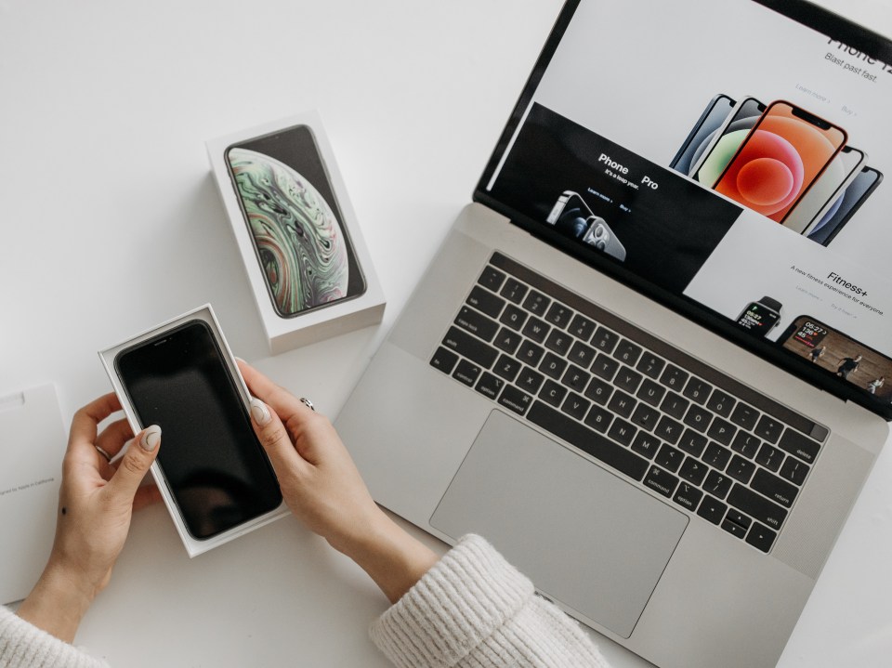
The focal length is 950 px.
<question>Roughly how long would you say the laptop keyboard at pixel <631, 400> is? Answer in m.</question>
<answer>0.275</answer>
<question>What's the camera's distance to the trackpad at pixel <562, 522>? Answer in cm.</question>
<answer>66.4</answer>
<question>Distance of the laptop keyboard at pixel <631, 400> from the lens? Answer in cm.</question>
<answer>68.4</answer>
